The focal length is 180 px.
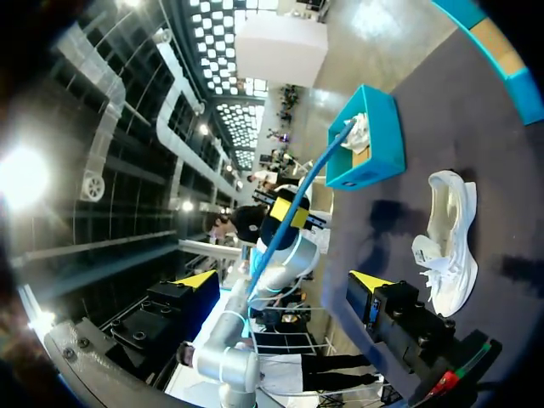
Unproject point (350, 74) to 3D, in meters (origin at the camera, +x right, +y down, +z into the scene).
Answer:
(1.212, -2.449, 2.411)

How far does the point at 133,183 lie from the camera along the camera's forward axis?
3.795 m

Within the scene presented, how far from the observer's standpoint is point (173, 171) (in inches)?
219.68

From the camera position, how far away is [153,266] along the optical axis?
4.632 meters

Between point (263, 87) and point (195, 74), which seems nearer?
point (195, 74)

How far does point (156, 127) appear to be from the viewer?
13.333 feet

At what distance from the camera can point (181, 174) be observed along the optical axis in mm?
6060

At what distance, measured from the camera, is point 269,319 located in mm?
3219

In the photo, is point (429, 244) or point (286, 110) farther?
point (286, 110)

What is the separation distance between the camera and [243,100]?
665.8 centimetres

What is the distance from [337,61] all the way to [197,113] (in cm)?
567.9

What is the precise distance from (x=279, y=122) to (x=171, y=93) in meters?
4.577

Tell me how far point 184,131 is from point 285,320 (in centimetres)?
701.0

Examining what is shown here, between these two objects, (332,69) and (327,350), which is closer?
(327,350)

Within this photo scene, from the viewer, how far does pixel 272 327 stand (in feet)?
10.071

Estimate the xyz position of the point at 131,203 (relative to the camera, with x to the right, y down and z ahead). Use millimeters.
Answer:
(-4434, -157, 3801)

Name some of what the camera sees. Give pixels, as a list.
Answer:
- shoe (450, 238)
- insole (363, 156)

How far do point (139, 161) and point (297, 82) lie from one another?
18.858 ft
